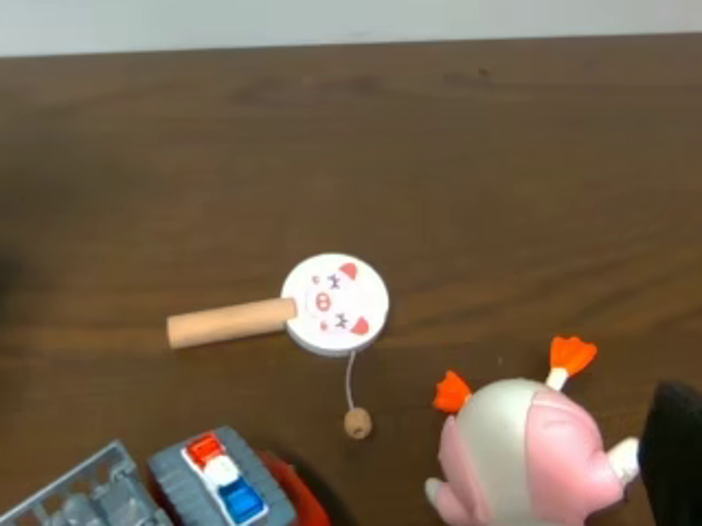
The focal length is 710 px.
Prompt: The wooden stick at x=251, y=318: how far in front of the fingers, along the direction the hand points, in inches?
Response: 7.7 inches

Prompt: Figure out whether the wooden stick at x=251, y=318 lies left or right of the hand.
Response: left

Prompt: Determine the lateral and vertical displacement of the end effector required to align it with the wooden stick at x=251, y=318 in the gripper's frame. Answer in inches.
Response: left: 0.9 inches and down: 4.9 inches

